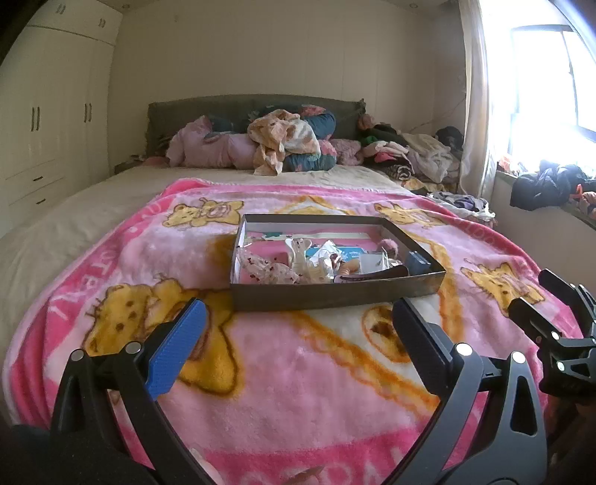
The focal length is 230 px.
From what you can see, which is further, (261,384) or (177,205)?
(177,205)

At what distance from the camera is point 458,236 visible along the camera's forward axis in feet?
1.652

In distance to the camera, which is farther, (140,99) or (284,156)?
(140,99)

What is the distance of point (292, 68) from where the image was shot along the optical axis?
6.165 feet

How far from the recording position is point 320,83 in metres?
1.962

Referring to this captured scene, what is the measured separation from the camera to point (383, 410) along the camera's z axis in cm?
14.8

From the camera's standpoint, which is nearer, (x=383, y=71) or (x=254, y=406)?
(x=254, y=406)

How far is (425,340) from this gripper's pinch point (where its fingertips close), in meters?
0.077

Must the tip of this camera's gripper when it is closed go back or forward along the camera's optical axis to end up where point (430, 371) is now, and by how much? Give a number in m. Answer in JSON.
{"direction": "back", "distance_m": 0.067}

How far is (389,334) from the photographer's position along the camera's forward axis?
0.741 ft

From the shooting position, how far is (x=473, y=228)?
1.713ft

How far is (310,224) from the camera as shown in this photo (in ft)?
1.530

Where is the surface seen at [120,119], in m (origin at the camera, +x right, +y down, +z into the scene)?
(-2.060, -1.364, 1.812)

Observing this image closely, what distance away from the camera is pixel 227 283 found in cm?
30.2

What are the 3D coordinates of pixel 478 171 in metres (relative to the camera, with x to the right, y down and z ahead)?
(1.502, -0.540, 1.402)

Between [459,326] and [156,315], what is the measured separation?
14.91 inches

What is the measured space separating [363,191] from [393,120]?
186.4 centimetres

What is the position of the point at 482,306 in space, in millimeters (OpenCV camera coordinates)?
(282, 106, 254)

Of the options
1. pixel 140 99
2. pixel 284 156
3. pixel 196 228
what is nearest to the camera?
pixel 196 228

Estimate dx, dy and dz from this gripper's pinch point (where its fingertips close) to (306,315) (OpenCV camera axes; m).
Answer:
(0.011, 0.056, 0.128)

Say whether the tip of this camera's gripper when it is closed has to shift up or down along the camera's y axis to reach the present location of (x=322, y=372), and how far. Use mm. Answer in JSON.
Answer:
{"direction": "down", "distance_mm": 93}

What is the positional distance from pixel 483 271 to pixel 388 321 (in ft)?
0.983

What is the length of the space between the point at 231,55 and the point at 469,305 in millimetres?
2638

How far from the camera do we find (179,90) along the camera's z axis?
1820 mm

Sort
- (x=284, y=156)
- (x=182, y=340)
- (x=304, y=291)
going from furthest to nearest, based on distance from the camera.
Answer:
(x=284, y=156) → (x=304, y=291) → (x=182, y=340)

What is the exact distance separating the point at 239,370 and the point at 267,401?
1.61 inches

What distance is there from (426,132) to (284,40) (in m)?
1.814
